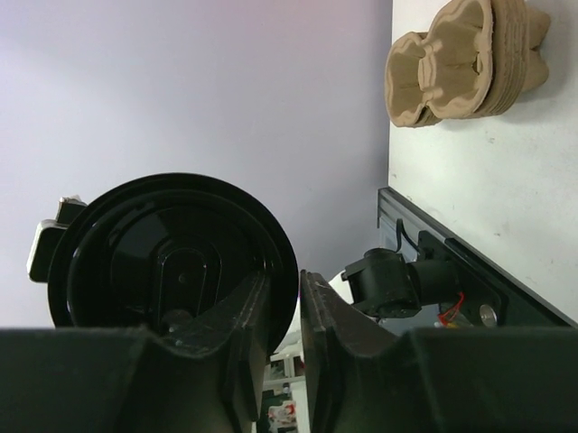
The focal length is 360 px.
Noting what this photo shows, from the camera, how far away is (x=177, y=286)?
144 mm

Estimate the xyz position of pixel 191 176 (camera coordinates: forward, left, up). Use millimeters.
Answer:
(134, 36, 15)

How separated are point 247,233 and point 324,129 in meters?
0.590

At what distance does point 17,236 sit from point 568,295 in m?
0.884

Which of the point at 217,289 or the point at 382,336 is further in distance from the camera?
the point at 217,289

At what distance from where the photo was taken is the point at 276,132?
0.689 meters

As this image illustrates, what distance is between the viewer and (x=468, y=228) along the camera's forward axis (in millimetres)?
462

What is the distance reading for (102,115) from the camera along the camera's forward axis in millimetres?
640

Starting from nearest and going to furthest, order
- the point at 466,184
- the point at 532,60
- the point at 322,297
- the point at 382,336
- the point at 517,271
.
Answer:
1. the point at 382,336
2. the point at 322,297
3. the point at 532,60
4. the point at 517,271
5. the point at 466,184

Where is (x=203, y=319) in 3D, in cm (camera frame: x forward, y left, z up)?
(8.8, 2.1, -2.6)

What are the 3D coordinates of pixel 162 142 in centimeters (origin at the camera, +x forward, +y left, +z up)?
(67.1, 23.6, 13.7)

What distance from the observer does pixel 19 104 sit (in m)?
0.616

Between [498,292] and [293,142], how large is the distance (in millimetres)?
441

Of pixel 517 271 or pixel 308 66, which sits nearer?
pixel 517 271

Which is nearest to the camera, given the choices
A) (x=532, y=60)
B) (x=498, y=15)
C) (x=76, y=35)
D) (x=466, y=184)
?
(x=498, y=15)

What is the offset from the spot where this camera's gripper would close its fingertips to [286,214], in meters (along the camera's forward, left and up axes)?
(0.605, -0.002, 0.021)

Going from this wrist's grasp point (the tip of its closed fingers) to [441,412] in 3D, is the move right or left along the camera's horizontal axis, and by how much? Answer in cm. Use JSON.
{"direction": "right", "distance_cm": 1.8}

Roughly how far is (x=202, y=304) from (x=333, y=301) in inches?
2.62

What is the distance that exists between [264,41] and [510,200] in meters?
0.477

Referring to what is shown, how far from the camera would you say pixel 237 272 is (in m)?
0.147

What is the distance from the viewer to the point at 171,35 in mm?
608

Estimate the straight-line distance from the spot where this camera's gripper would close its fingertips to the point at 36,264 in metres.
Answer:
0.194

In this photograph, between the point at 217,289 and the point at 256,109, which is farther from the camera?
the point at 256,109

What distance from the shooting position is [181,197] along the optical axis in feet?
0.439

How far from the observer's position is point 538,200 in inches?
13.37

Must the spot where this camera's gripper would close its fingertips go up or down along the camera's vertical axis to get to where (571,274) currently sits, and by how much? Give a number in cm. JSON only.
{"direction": "down", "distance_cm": 3.4}

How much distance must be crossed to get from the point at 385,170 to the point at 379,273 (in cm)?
34.1
